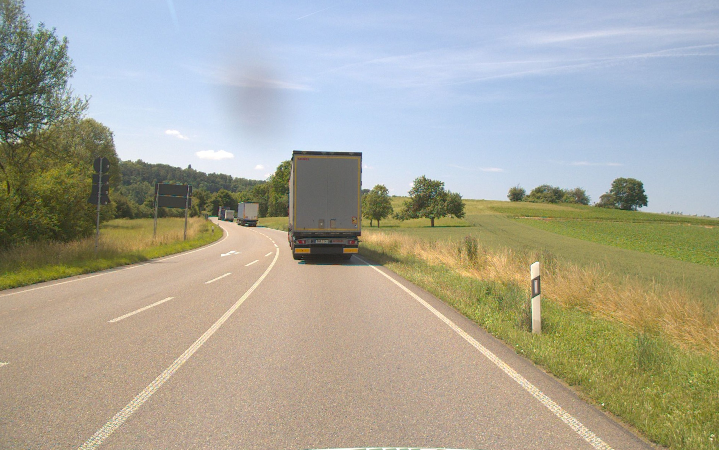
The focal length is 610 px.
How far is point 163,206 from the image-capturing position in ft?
137

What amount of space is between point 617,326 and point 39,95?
23748mm

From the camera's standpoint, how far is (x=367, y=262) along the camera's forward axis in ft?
76.7

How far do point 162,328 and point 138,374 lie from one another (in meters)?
2.82

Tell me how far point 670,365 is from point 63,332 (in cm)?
759

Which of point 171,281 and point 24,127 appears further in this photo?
point 24,127

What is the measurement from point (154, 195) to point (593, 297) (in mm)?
36633

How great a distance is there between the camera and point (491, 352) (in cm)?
731

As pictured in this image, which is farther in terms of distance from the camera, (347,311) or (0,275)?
(0,275)

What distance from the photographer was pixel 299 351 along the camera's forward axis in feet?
24.1

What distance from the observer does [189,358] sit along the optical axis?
6890mm

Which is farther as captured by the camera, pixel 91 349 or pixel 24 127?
pixel 24 127

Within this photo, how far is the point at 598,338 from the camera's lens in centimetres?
743

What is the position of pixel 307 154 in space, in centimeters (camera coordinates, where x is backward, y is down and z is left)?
(-2187, -240, 188)

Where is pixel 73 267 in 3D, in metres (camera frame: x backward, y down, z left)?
(-18.15, 1.19, 8.44)

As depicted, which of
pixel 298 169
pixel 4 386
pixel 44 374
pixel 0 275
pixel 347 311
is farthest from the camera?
pixel 298 169

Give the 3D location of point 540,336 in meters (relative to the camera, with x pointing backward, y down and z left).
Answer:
(-7.54, 1.32, -2.23)

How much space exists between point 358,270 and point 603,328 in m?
12.1

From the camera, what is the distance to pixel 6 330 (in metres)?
8.76

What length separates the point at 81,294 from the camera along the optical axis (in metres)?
13.1

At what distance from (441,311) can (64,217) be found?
28.7 metres

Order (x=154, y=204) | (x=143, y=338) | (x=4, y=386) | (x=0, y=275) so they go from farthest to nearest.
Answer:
(x=154, y=204)
(x=0, y=275)
(x=143, y=338)
(x=4, y=386)

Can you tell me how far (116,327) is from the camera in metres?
8.80
